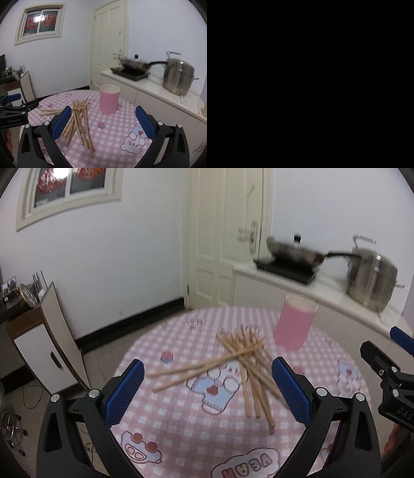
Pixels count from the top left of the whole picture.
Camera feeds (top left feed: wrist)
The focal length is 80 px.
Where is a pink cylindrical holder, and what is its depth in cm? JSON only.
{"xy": [109, 99], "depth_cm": 30.2}
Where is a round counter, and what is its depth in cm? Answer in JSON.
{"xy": [114, 130], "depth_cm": 25.3}
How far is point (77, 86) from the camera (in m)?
1.841
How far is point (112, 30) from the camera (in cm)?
109.6
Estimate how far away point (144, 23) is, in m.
0.680
